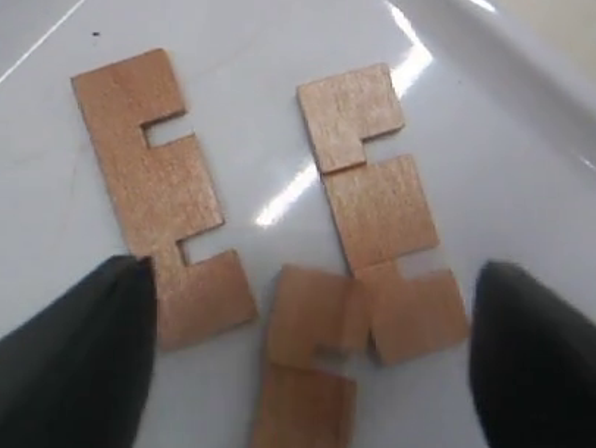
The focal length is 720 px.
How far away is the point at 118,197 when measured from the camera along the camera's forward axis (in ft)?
0.620

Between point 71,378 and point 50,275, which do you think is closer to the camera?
point 71,378

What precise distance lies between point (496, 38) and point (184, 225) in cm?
9.9

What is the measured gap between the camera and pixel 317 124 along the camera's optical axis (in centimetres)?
19.2

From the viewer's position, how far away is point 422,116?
19.3 centimetres

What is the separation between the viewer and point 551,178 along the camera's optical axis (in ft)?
0.629

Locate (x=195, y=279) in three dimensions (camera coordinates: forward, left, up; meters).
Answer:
(0.188, 0.026, -0.014)

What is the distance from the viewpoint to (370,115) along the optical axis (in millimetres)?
192

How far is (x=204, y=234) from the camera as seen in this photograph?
0.193 meters

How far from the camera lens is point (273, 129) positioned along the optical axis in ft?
0.637

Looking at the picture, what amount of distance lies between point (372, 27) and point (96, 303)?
126mm

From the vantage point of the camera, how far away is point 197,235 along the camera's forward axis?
0.193m

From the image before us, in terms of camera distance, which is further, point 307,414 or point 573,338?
point 307,414

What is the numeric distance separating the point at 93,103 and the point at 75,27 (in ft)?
0.080

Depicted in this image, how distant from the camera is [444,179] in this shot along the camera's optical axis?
0.192m

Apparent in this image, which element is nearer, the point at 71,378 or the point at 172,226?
the point at 71,378

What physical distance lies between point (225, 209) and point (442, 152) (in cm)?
6.0

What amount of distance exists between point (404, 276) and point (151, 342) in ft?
0.282

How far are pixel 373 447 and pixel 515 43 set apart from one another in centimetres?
11.3

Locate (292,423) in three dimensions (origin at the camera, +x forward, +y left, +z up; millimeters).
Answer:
(185, 1, -49)

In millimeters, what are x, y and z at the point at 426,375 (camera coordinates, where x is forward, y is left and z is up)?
(190, -33, -39)
